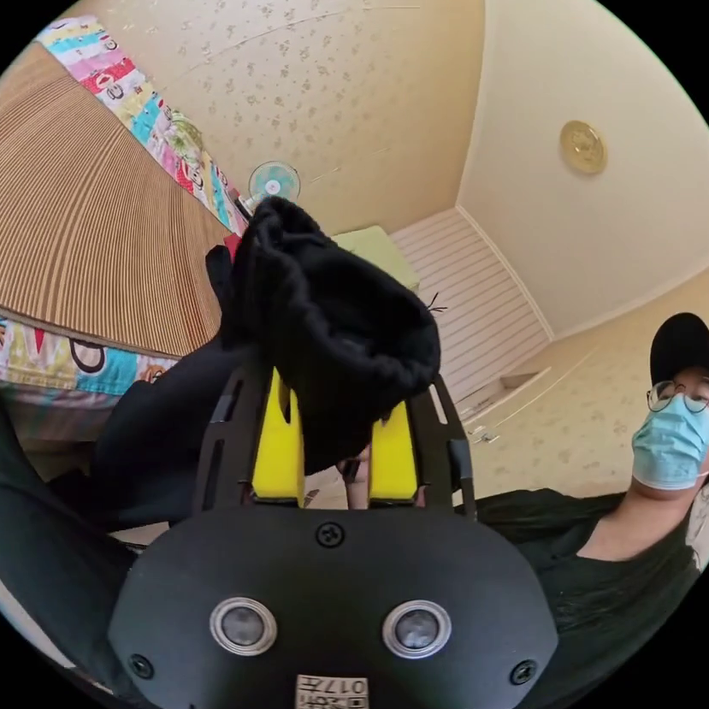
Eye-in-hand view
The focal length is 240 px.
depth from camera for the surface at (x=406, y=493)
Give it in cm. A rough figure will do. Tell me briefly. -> The surface at (x=406, y=493) appears at a camera distance of 6 cm.
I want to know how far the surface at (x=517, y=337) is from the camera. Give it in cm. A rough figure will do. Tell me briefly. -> Along the camera's viewing axis, the surface at (x=517, y=337) is 217 cm out.
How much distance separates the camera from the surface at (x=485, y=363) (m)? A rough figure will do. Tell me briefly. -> From the lens, the surface at (x=485, y=363) is about 2.19 m away.
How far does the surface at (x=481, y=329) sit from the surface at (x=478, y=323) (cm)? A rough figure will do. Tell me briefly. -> Between the surface at (x=478, y=323) and the surface at (x=481, y=329), the distance is 7 cm.
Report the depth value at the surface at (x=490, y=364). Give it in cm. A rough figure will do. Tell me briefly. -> The estimated depth of the surface at (x=490, y=364) from the camera is 218 cm.
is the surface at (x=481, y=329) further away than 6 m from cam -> No
